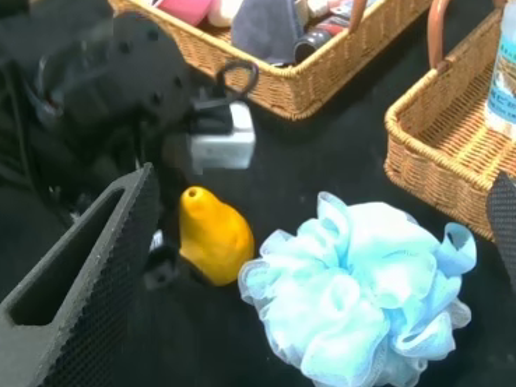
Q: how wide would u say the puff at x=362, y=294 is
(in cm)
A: 12.4 centimeters
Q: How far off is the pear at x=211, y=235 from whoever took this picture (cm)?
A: 36.7 centimeters
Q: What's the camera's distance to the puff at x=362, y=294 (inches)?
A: 11.1 inches
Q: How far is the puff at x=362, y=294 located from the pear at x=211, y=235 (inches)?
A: 5.5 inches
